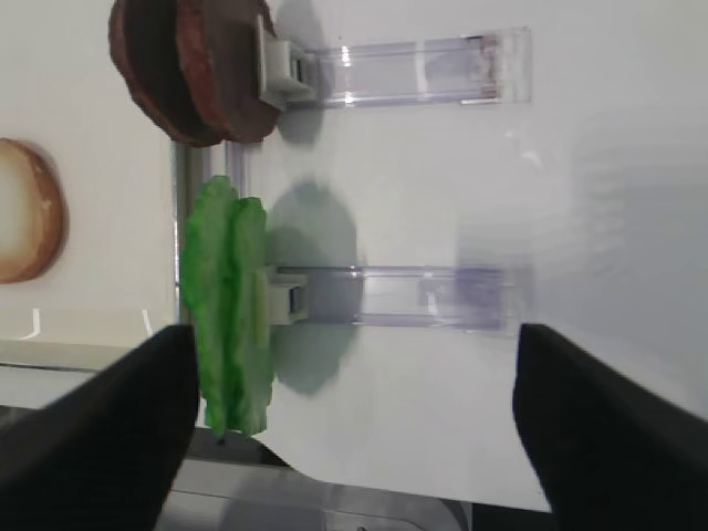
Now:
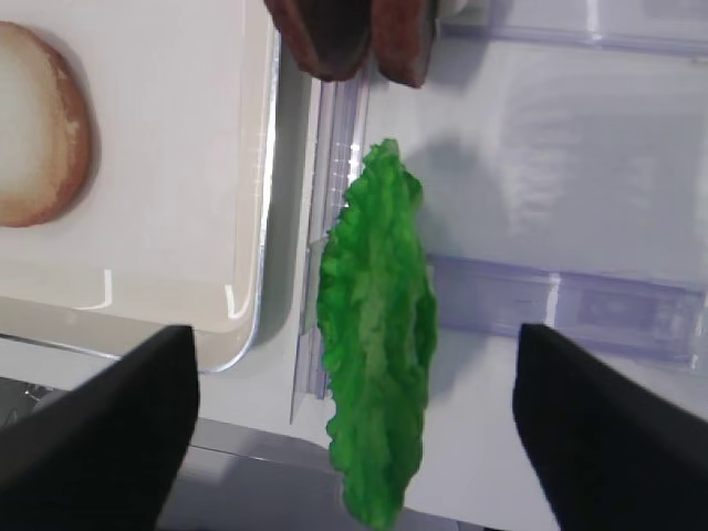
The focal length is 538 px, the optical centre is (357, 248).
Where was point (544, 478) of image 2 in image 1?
on the gripper
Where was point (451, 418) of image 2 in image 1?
[340, 398]
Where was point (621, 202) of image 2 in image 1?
[432, 211]
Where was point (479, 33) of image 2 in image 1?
[317, 105]
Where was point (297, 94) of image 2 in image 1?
[200, 162]
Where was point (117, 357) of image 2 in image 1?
[80, 371]
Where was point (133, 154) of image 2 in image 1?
[91, 220]
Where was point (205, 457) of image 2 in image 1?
[203, 503]
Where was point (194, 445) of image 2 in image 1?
[192, 492]
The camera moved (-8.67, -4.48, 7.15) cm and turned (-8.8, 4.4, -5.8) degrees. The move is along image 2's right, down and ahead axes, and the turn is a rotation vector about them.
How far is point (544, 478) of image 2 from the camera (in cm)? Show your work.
In image 1: it moves with the camera, so can't triangulate
Depth by eye ≈ 10.6 cm
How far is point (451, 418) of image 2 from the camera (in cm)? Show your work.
In image 1: (340, 398)
Lens distortion: small
With the camera's turn undone = (340, 398) rotated by (8.8, -4.4, 5.8) degrees = (289, 308)
Shift in x = 289 − 451 = -162 px
Pixels from centre = 289 − 357 = -68 px
Depth = (focal length × move right − pixels from centre × move ahead) ÷ shift = (538 × (-8.67) − (-68) × 7.15) ÷ (-162) = (-4664.46 − (-486.2)) ÷ (-162) = -4178.26 ÷ (-162) = 25.8 cm
